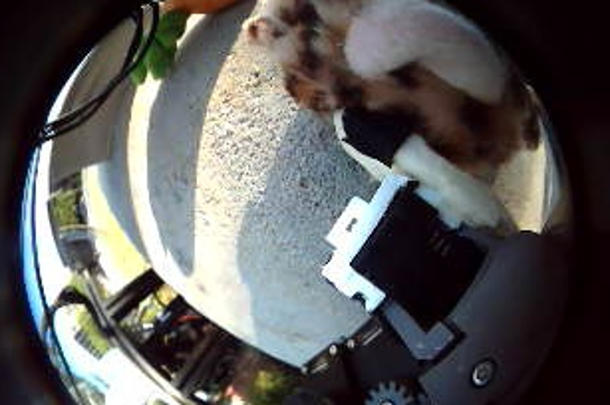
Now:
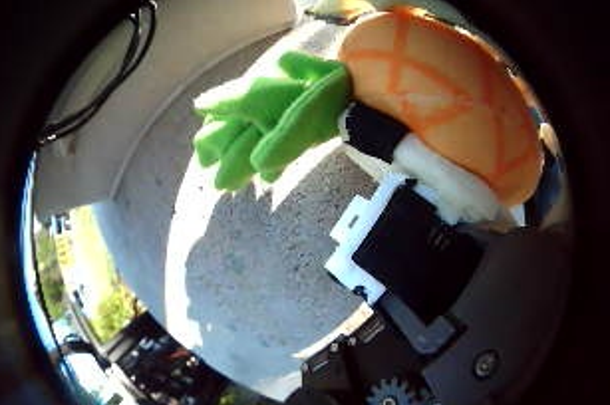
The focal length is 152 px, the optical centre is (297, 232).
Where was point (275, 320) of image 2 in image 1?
[173, 145]
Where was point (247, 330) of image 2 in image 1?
[164, 185]
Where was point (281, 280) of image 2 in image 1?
[171, 97]
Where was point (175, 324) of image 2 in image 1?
[148, 246]
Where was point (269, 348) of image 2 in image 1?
[184, 206]
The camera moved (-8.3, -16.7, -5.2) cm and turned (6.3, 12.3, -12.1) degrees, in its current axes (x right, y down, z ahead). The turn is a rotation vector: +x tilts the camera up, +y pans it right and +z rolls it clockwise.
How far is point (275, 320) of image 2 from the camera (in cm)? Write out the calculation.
Same point in image 1: (173, 145)
Lens distortion: too large to triangulate
Depth ≈ 12.9 cm
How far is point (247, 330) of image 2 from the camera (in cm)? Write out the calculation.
Same point in image 1: (164, 185)
Lens distortion: too large to triangulate
Depth ≈ 14.0 cm
